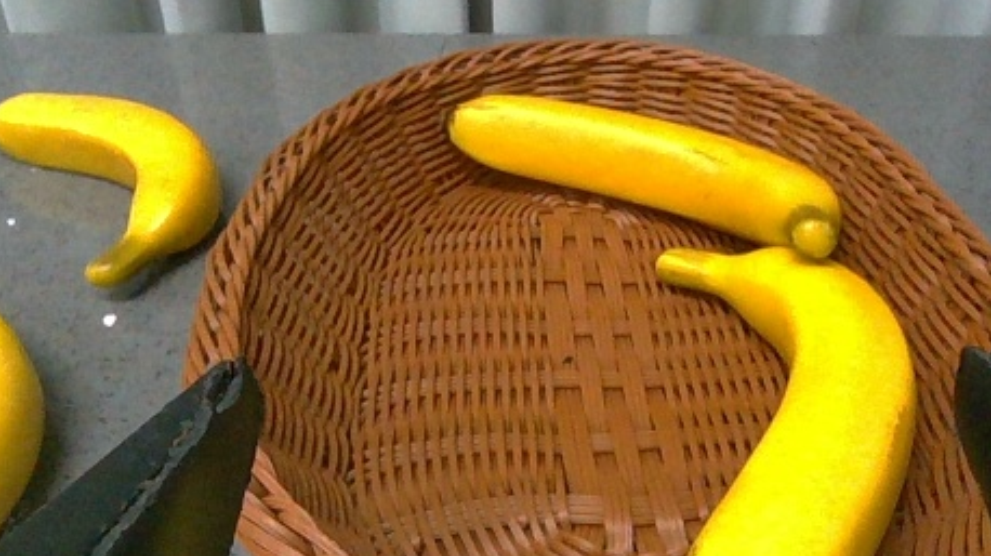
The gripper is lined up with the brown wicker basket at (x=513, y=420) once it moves 8 millimeters to the left and 150 millimeters down.
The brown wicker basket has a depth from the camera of 296 millimeters.
